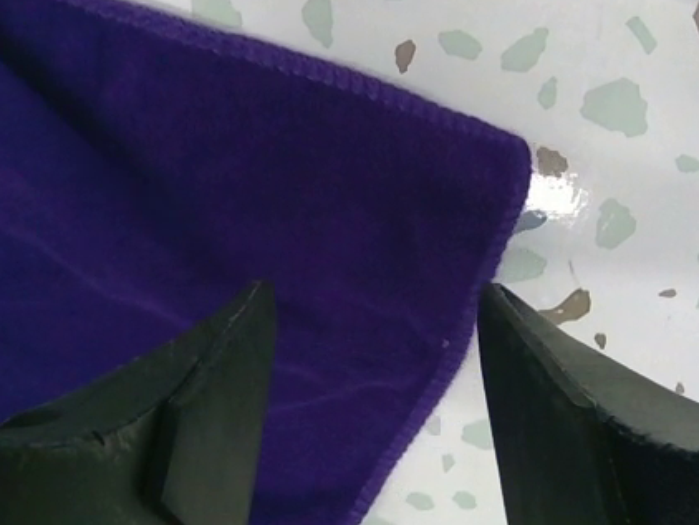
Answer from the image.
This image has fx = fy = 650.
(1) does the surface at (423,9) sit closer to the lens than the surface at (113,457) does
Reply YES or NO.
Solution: NO
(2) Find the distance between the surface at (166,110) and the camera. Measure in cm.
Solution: Its depth is about 17.9 cm.
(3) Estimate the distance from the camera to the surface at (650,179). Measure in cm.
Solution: The surface at (650,179) sits about 18.1 cm away.
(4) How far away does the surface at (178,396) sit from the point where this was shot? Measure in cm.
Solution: I'd say 8.6 cm.
